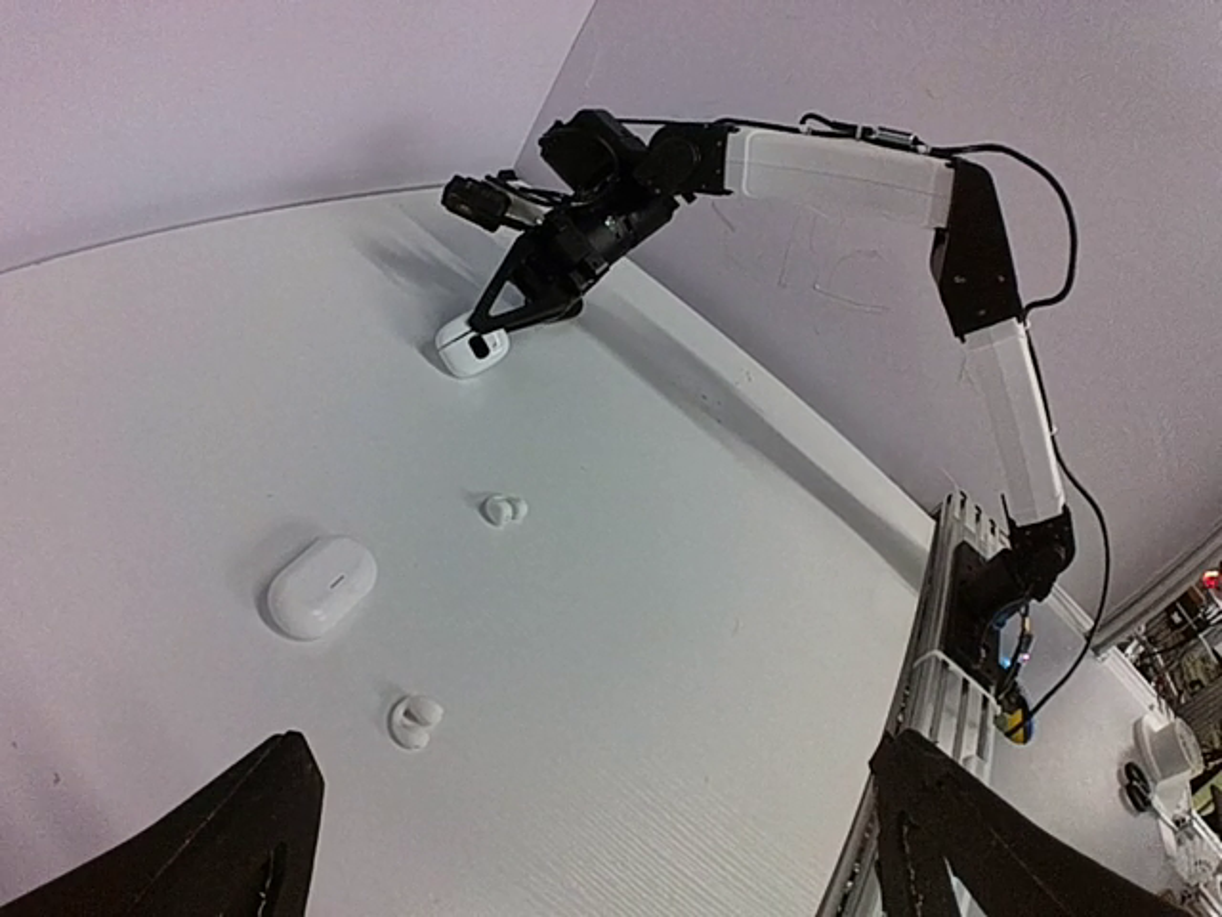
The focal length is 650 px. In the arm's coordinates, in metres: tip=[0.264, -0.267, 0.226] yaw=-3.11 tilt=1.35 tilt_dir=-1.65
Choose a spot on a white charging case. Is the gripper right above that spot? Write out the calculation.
White charging case: at (325, 583)
Where the gripper would land: below the picture
Gap right in the picture ~ -0.059 m
Gap up in the picture ~ 0.153 m
Picture right, in the arm's axes = (cos(yaw), sin(yaw)) = (cos(-3.11), sin(-3.11)) = (-1.000, -0.032)
Picture up, in the arm's axes = (-sin(yaw), cos(yaw)) = (0.032, -1.000)
Move = gap right * picture right + gap up * picture up = -0.059 * (-1.000, -0.032) + 0.153 * (0.032, -1.000) = (0.064, -0.151) m
Target = tip + move = (0.264, -0.267) + (0.064, -0.151) = (0.328, -0.418) m
Length of the move = sqrt(0.064**2 + (-0.151)**2) = 0.164 m
Lined up (within 0.02 m)? 0.164 >= 0.02, so no
